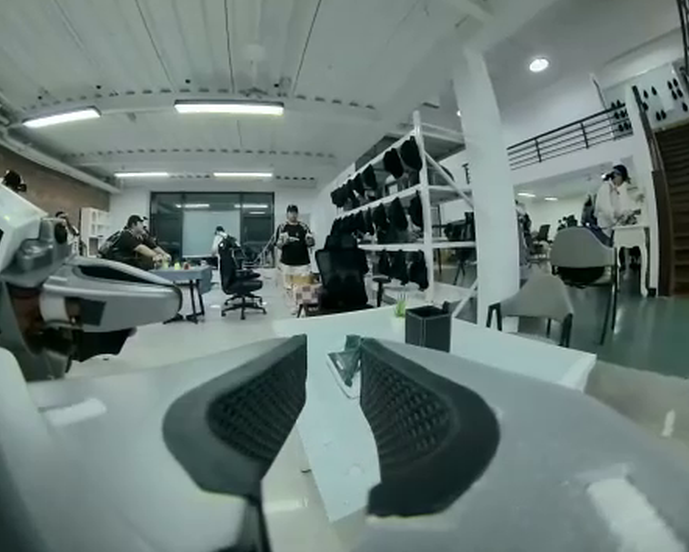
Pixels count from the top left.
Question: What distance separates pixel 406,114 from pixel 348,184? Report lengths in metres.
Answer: about 1.114 metres

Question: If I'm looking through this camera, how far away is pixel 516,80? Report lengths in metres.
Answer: about 3.948 metres

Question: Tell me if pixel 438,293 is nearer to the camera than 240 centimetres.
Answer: yes

